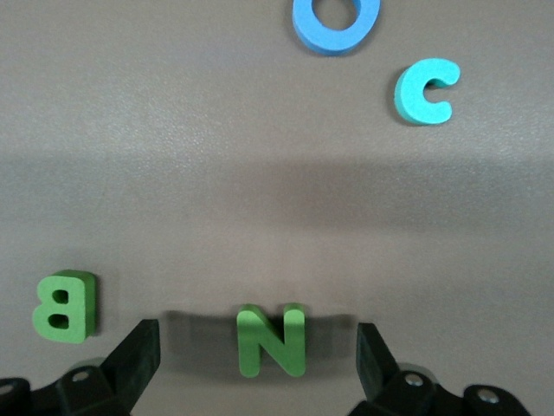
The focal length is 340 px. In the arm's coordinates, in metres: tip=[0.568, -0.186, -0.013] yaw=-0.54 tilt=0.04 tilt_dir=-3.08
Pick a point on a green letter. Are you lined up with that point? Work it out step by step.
Green letter: at (256, 333)
Spot straight below the gripper: (258, 338)
Error right in the image ≈ 0.001 m
Error up in the image ≈ 0.011 m
Image right, in the arm's axes = (cos(yaw), sin(yaw)) = (cos(-0.54), sin(-0.54)) = (0.858, -0.514)
Image up, in the arm's axes = (-sin(yaw), cos(yaw)) = (0.514, 0.858)
Move = error right × image right + error up × image up = 0.001 × (0.858, -0.514) + 0.011 × (0.514, 0.858) = (0.007, 0.009) m
New position = tip + move = (0.568, -0.186) + (0.007, 0.009) = (0.575, -0.177) m
Length of the move = √(0.007² + 0.009²) = 0.011 m
Lined up (within 0.02 m)? 0.011 < 0.02, so yes
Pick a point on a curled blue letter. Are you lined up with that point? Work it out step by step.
Curled blue letter: at (441, 73)
Spot straight below the gripper: (258, 338)
Error right in the image ≈ 0.076 m
Error up in the image ≈ 0.118 m
Image right, in the arm's axes = (cos(yaw), sin(yaw)) = (cos(-0.54), sin(-0.54)) = (0.858, -0.514)
Image up, in the arm's axes = (-sin(yaw), cos(yaw)) = (0.514, 0.858)
Move = error right × image right + error up × image up = 0.076 × (0.858, -0.514) + 0.118 × (0.514, 0.858) = (0.126, 0.062) m
New position = tip + move = (0.568, -0.186) + (0.126, 0.062) = (0.694, -0.124) m
Length of the move = √(0.126² + 0.062²) = 0.140 m
Lined up (within 0.02 m)? 0.140 ≥ 0.02, so no
